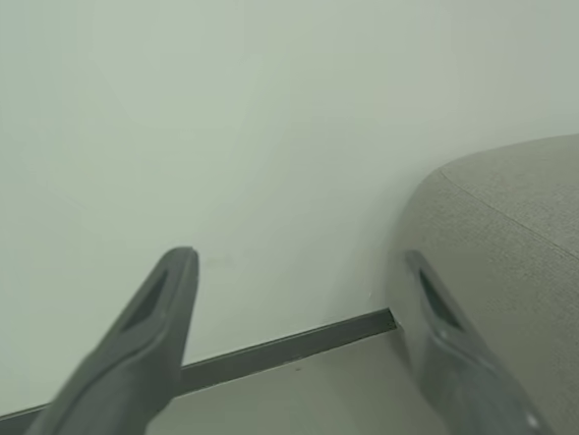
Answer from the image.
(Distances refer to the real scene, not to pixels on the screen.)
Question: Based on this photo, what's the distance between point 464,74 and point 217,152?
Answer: I'd say 34.6 centimeters.

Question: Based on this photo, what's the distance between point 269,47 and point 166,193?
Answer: I'd say 20.0 centimeters.

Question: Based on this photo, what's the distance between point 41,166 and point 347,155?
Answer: I'd say 36.1 centimeters.

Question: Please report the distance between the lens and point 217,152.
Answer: It's roughly 58.1 centimeters from the lens.

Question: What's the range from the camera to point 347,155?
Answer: It's roughly 65.2 centimeters from the lens.

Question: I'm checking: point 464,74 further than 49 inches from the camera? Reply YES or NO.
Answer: NO.

